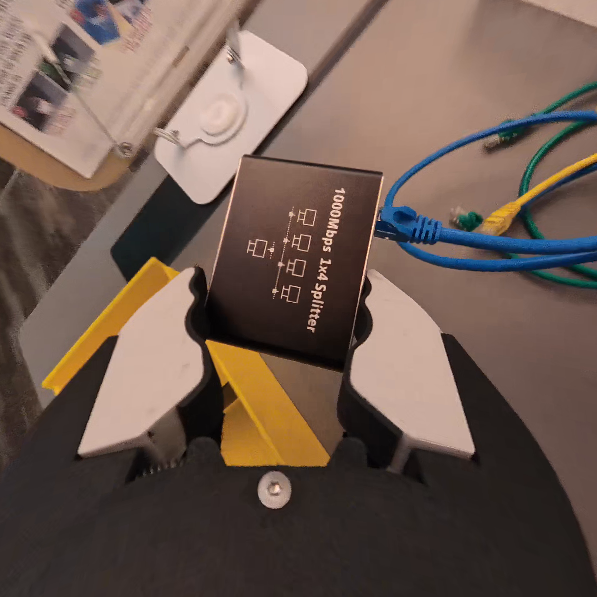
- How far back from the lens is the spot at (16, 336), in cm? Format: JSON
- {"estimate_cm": 179.7}
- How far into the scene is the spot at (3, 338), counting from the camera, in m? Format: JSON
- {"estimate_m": 1.856}
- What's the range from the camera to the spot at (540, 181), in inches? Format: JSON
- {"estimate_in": 10.3}
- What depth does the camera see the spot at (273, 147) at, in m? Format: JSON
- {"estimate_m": 0.366}
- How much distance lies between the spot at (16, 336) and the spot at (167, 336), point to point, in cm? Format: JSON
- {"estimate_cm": 250.2}
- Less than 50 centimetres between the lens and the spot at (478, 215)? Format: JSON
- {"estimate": true}
